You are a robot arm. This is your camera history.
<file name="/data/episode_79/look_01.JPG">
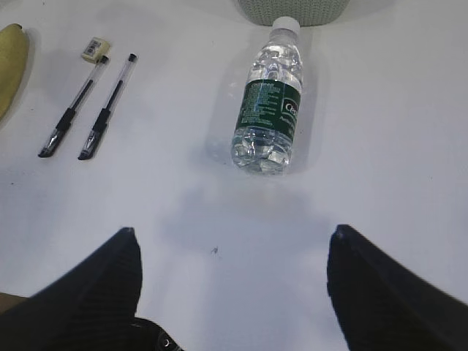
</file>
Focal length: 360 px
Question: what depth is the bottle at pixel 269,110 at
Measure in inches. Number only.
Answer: 13.6

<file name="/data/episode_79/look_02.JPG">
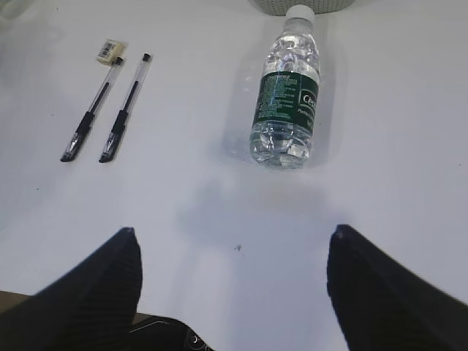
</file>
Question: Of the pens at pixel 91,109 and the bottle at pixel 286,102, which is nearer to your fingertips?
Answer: bottle

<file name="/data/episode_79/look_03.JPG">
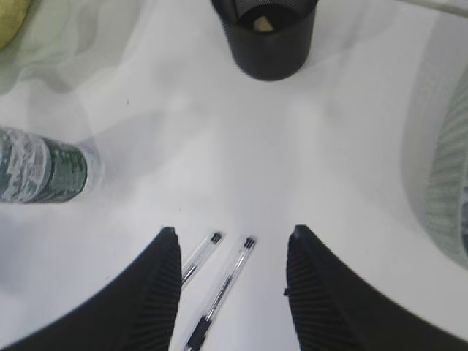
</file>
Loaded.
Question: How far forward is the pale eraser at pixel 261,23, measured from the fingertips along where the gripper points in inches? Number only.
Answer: 11.0

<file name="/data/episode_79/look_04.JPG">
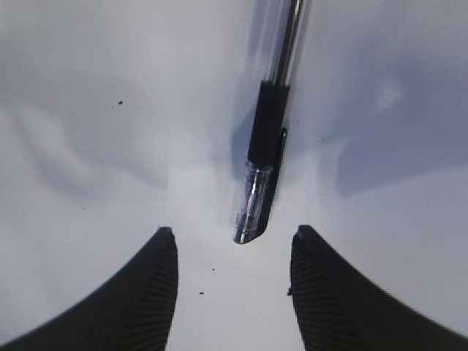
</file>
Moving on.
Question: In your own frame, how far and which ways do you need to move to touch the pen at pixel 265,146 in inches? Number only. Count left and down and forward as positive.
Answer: [-0.5, -1.0, +0.8]

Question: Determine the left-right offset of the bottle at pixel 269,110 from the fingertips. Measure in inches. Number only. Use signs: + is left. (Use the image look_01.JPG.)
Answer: -1.6

